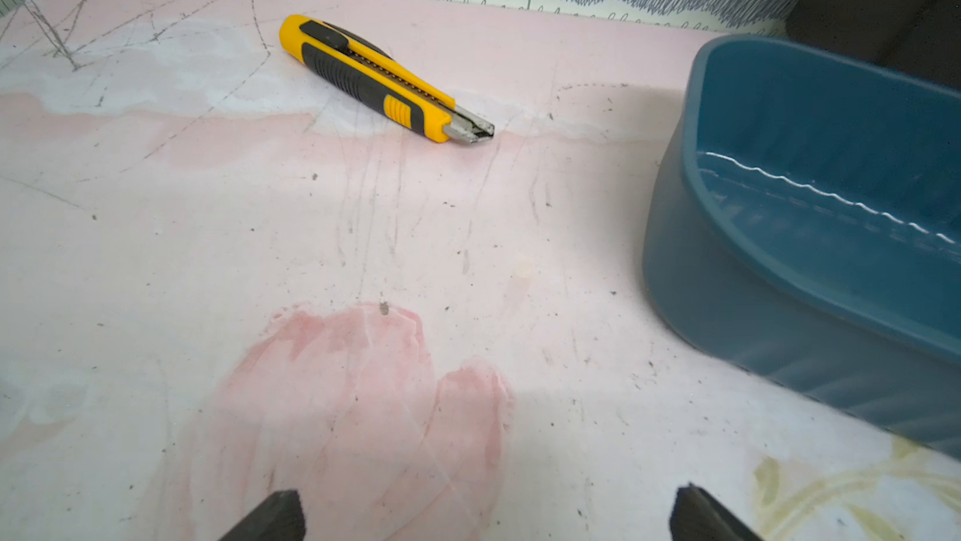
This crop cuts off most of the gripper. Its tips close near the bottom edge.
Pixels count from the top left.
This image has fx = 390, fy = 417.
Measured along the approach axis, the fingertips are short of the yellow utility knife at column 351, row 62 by 0.201m.
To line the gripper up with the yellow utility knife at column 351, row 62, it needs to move 0.079m to the left.
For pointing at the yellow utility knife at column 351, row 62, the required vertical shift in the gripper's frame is up.
